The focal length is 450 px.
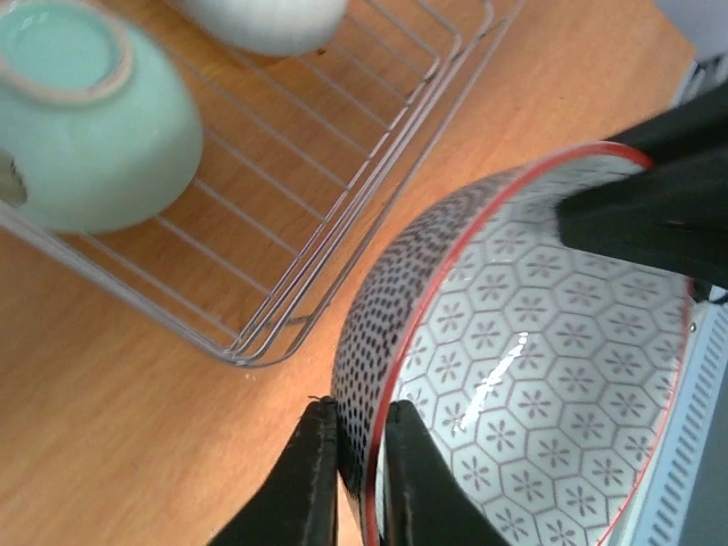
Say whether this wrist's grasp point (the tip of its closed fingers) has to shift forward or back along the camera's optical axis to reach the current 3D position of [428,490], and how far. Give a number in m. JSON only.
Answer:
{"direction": "back", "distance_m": 0.038}

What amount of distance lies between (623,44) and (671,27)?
0.371ft

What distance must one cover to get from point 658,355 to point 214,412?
21.4 centimetres

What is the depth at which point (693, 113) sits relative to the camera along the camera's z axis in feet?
0.329

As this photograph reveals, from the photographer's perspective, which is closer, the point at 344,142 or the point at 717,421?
the point at 344,142

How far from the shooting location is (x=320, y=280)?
292 millimetres

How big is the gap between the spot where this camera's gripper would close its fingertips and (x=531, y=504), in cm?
7.5

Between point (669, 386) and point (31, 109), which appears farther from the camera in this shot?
point (31, 109)

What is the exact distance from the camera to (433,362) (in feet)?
0.450

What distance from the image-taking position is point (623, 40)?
506 mm

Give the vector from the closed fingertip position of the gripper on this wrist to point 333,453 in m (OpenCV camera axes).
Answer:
(-0.005, -0.003, -0.022)

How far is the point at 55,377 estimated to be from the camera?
226 millimetres

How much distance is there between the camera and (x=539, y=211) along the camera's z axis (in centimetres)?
12.3

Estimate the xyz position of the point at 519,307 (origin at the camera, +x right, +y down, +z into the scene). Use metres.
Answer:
(0.051, 0.012, 0.142)

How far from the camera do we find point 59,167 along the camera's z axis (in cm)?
19.0

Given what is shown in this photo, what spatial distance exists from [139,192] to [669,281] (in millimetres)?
223

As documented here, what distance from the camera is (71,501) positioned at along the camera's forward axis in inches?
8.46

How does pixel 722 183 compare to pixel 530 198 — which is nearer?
pixel 722 183

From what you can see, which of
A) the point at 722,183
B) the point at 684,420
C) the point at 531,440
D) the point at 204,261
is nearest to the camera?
the point at 722,183

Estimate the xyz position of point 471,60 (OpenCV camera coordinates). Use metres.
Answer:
(0.101, -0.190, 0.403)

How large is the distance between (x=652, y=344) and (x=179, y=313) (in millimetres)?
229

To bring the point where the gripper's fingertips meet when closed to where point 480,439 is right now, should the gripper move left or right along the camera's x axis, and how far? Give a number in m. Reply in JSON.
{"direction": "right", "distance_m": 0.038}

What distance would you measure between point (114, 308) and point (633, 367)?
246mm

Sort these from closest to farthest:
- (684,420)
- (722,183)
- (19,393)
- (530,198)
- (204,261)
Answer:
(722,183) → (530,198) → (19,393) → (204,261) → (684,420)

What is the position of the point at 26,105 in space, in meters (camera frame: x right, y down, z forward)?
(-0.133, -0.066, 0.176)

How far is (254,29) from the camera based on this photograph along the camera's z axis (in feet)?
0.888

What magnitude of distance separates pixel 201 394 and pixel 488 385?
6.67 inches
